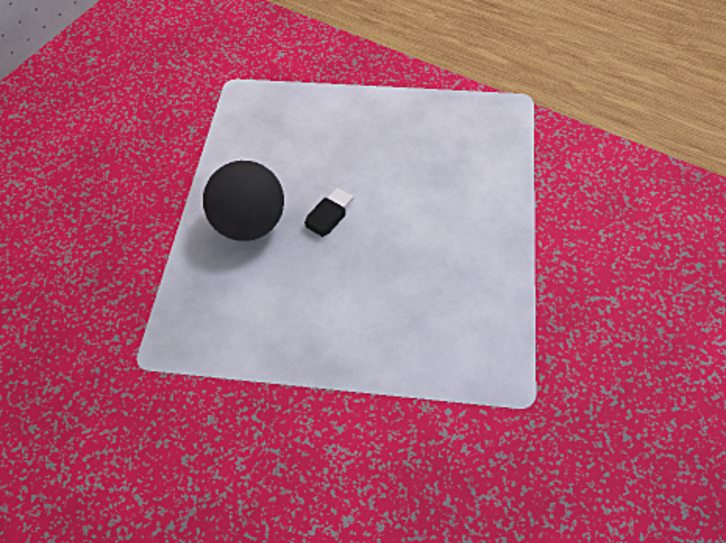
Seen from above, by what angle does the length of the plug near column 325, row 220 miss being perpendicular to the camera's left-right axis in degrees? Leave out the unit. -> 40
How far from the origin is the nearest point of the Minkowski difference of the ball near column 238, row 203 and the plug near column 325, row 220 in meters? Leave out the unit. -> 0.021
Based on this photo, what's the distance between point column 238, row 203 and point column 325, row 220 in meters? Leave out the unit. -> 0.081
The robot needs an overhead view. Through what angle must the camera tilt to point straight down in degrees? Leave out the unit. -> 33
